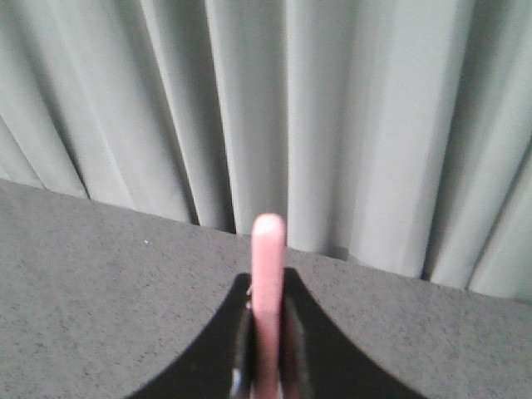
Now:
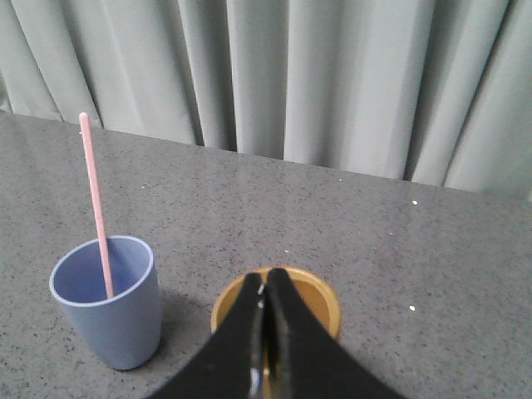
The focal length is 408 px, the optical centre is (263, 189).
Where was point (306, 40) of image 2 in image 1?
[313, 132]
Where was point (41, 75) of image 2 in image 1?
[20, 143]
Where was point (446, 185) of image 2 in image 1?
[471, 289]
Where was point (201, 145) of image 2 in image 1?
[196, 225]
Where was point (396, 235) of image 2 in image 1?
[419, 368]
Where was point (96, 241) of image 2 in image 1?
out of view
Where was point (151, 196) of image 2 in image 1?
[139, 302]
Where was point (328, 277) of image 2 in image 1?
out of view
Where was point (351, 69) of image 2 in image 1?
[364, 161]
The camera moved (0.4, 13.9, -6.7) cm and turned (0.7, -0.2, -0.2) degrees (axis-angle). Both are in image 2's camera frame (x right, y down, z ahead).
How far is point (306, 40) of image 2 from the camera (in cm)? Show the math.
Match in image 1: (313, 132)
Lens distortion: small
Corrected for the turn = (313, 132) rotated by (-0.7, 0.2, 0.2) degrees = (315, 137)
Shift in y = 137 - 40 = 97 px
Pixels from centre = 137 - 189 = -52 px
Depth = (focal length * move down - pixels from centre * move ahead) / shift = (408 * 13.9 - (-52) * (-6.7)) / 97 = (5671.2 - 348.4) / 97 = 5322.8 / 97 = 54.9 cm
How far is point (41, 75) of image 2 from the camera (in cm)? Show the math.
Match in image 1: (20, 143)
Lens distortion: small
Corrected for the turn = (20, 143) rotated by (-0.7, 0.2, 0.2) degrees = (22, 147)
Shift in y = 147 - 75 = 72 px
Pixels from centre = 147 - 189 = -42 px
Depth = (focal length * move down - pixels from centre * move ahead) / shift = (408 * 13.9 - (-42) * (-6.7)) / 72 = (5671.2 - 281.4) / 72 = 5389.8 / 72 = 74.9 cm
